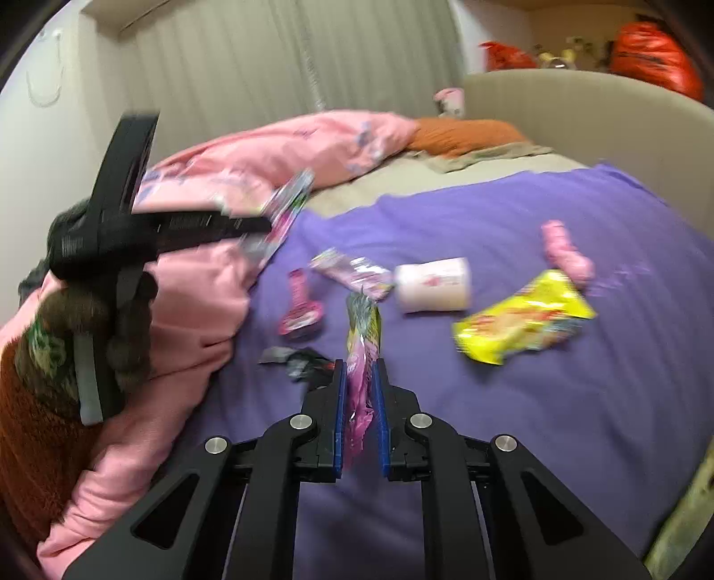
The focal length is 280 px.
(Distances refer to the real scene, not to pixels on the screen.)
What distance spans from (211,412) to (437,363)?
21.3cm

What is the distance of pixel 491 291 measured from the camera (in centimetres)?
26.9

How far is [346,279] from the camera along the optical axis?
32.9cm

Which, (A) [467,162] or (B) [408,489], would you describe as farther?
(A) [467,162]

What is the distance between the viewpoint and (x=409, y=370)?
22.4cm

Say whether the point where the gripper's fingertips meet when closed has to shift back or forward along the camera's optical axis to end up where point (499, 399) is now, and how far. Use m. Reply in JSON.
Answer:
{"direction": "forward", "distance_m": 0.050}

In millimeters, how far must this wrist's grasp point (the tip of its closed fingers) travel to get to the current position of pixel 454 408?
101

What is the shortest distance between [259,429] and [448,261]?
23.0cm

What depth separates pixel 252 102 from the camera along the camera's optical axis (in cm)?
144.3

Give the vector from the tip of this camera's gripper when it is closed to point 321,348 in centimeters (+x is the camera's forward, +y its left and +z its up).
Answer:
(13.3, 3.6, -1.0)

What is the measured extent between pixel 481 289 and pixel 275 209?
8.87 inches

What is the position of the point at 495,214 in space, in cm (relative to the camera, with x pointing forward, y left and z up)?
(39.3, -22.2, 13.7)

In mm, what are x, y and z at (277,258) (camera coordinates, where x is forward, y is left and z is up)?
(417, 126, 64)

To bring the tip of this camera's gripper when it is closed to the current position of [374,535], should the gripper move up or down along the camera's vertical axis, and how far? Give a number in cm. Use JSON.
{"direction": "down", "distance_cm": 10.5}

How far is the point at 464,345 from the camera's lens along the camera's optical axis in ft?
0.70

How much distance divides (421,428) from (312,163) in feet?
2.09

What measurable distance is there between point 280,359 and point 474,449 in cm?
21.6

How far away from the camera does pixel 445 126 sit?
77.3 cm

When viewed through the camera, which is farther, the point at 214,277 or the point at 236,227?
the point at 214,277

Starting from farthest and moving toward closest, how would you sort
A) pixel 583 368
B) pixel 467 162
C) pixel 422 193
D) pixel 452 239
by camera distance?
pixel 467 162 → pixel 422 193 → pixel 452 239 → pixel 583 368

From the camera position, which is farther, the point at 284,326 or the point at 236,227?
the point at 284,326

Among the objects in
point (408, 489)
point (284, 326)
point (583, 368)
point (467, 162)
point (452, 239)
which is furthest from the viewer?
point (467, 162)

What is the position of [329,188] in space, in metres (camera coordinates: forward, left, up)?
(0.673, 0.074, 0.288)

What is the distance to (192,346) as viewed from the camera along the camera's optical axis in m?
0.22

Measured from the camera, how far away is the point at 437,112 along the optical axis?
1727mm

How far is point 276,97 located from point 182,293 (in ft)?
6.23

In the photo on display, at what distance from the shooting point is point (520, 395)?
0.17 m
